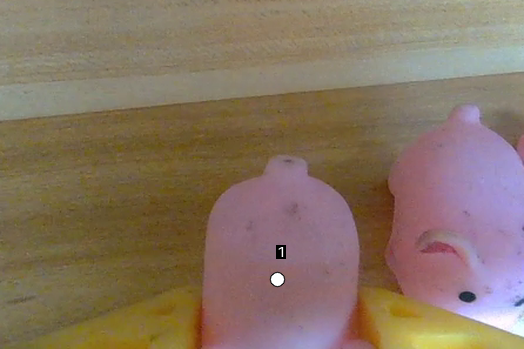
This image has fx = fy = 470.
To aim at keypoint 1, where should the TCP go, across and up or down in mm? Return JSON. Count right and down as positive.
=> {"right_mm": -1, "down_mm": -16}
